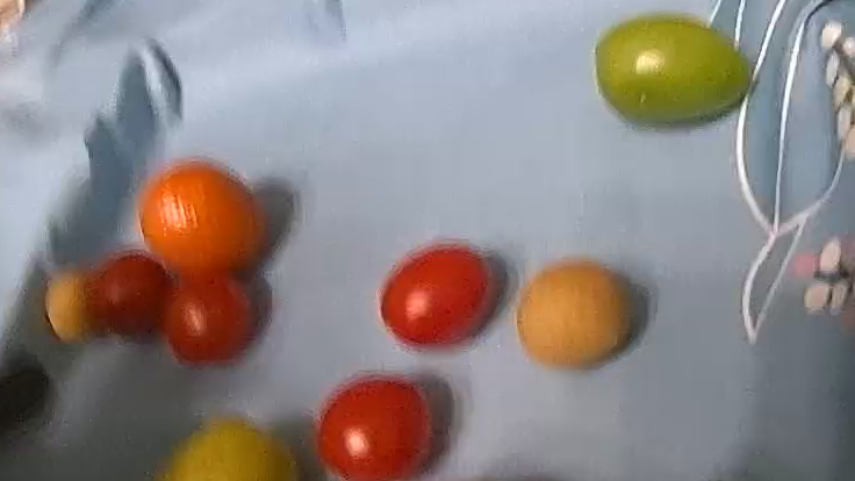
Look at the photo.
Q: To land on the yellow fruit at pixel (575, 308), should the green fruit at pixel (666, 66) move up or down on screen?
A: Down.
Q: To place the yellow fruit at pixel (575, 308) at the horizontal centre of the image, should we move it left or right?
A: Left.
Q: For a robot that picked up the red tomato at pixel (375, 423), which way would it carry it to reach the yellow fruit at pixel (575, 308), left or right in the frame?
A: Right.
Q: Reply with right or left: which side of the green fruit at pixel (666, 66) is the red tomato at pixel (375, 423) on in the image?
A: Left.
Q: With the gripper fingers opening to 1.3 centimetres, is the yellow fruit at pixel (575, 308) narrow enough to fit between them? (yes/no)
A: No.
